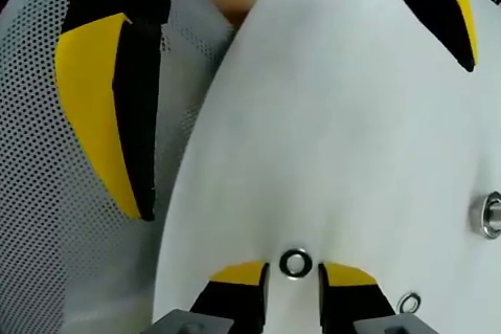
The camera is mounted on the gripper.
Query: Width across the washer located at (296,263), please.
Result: 19 mm.
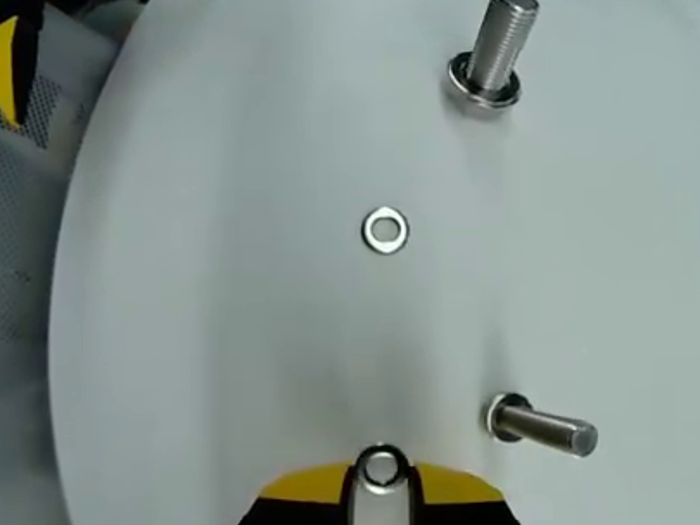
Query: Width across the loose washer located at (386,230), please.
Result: 19 mm.
